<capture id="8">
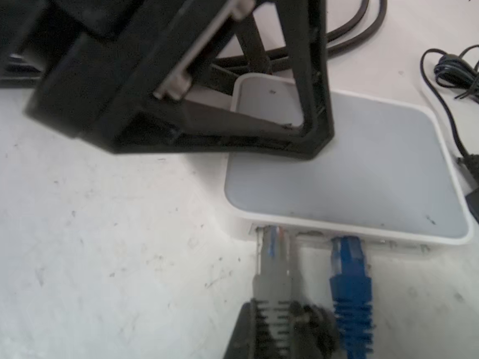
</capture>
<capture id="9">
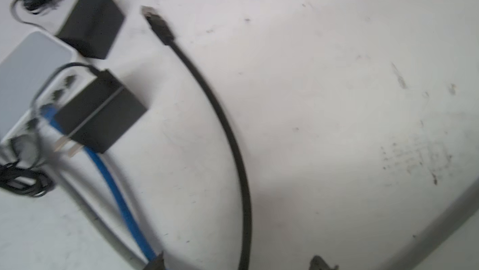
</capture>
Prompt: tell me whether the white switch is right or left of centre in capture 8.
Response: Right

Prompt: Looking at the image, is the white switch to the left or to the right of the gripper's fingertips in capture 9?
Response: Left

